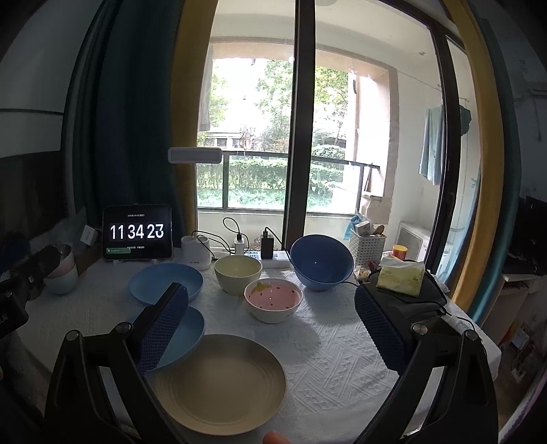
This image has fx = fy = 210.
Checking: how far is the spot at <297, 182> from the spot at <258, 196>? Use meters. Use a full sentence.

Measured point to point, the spot at <297, 182> and the spot at <258, 196> are 1.47 m apart.

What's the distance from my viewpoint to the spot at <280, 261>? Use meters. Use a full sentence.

Looking through the camera, the spot at <280, 261> is about 0.63 m away.

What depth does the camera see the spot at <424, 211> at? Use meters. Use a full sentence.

From the viewpoint of this photo, the spot at <424, 211> is 2.05 m away.

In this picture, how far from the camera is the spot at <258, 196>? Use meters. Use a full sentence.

The estimated depth of the spot at <258, 196> from the camera is 2.18 m.

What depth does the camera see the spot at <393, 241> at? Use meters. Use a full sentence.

Looking through the camera, the spot at <393, 241> is about 2.27 m away.

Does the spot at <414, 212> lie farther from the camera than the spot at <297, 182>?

yes

